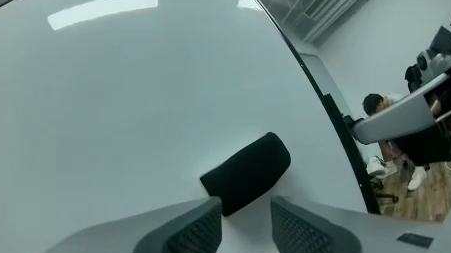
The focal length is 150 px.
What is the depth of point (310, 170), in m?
0.24
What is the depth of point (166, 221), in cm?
6.7
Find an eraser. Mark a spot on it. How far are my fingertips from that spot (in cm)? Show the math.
Where the fingertips would meet: pixel (258, 190), depth ~ 11.0 cm
Eraser: pixel (246, 173), depth ~ 15.5 cm
Forward = object depth - fingertip depth = 15.5 - 11.0 = 4.5 cm
Right of the fingertips ~ -0.9 cm
Down from the fingertips ~ 0.2 cm
Total distance = sqrt(forward**2 + right**2 + down**2) = sqrt(4.5**2 + (-0.9)**2 + 0.2**2) = 4.6 cm
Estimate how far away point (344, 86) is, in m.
2.86
